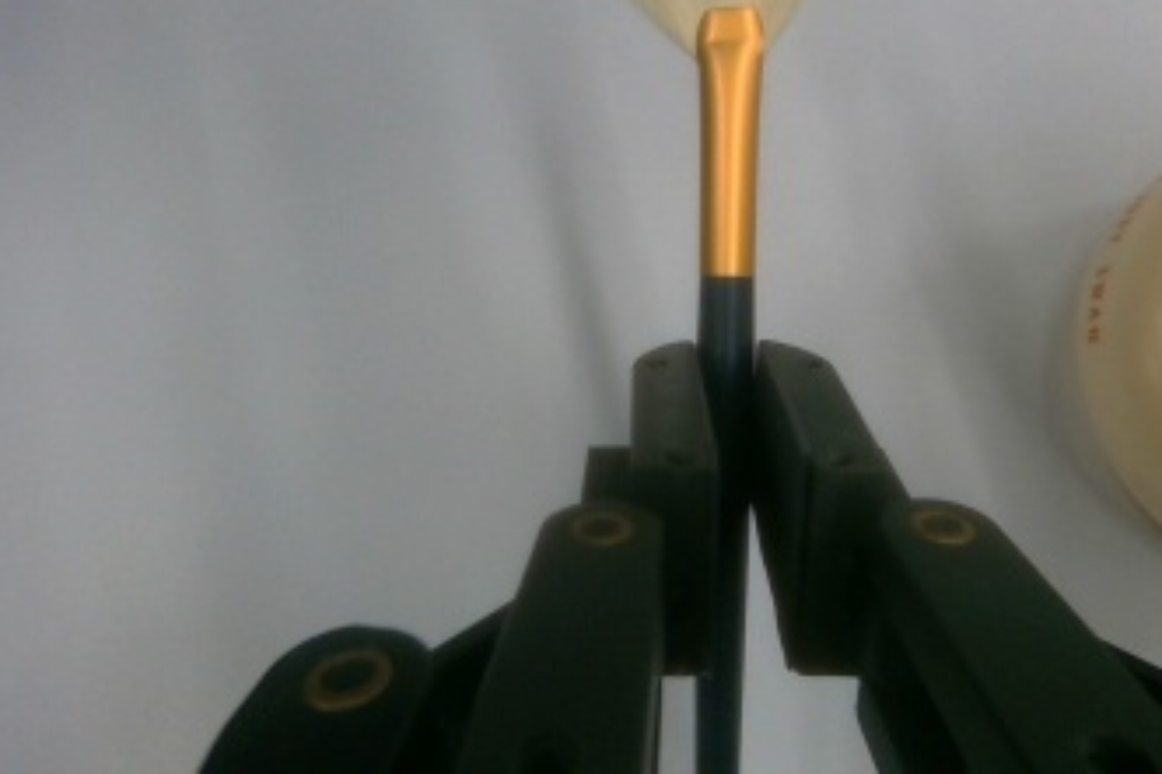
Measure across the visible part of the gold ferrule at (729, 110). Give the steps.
Real size: about 3.0 cm
Endpoints: (729, 8), (729, 274)
Size in pixels = 274 - 8 = 266 px
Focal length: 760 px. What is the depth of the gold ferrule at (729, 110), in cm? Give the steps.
Distance = focal length * real size / size in pixels = 760 * 3.0 / 266 = 8.6 cm
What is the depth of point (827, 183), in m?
0.197
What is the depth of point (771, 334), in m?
0.188
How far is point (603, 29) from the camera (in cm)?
20.7
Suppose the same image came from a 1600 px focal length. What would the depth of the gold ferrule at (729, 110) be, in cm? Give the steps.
Distance = focal length * real size / size in pixels = 1600 * 3.0 / 266 = 18.0 cm
